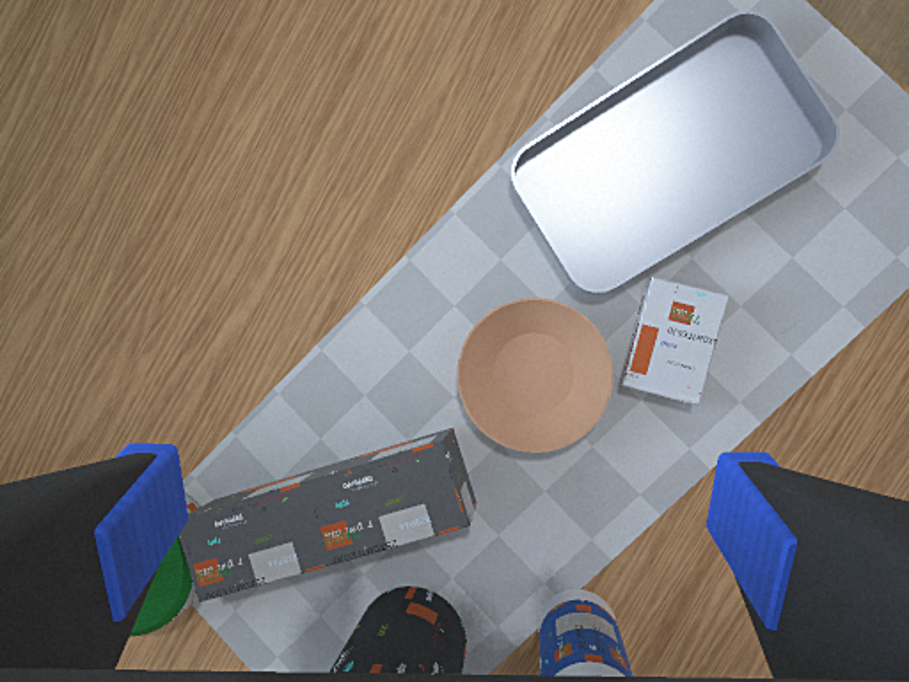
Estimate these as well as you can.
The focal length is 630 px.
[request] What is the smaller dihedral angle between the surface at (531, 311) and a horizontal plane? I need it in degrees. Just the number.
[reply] 45
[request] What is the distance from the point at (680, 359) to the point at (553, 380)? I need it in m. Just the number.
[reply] 0.071
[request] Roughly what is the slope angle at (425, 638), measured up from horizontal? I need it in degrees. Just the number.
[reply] 90
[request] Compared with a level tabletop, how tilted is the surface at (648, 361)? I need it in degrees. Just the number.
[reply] 0
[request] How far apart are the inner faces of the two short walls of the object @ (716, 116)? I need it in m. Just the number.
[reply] 0.158
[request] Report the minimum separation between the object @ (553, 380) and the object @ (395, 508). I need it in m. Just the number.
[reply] 0.015
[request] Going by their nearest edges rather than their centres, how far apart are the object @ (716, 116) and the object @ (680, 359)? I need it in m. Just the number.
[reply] 0.005
